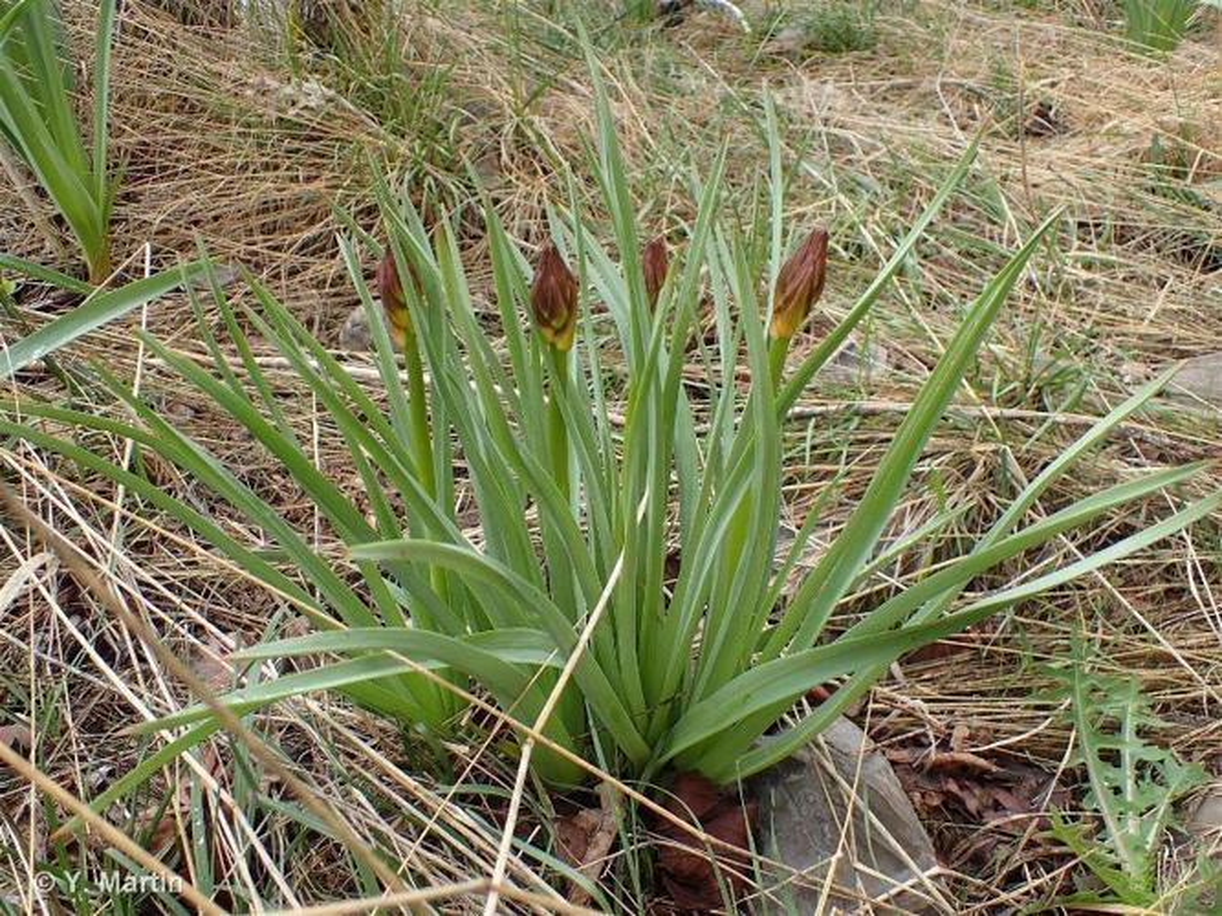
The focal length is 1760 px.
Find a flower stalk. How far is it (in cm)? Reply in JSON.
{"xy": [559, 345], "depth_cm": 72.4}
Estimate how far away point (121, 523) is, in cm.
99.1
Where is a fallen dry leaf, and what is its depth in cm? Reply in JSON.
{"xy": [698, 860], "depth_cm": 78.7}
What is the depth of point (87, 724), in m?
0.891
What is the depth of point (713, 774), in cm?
80.7
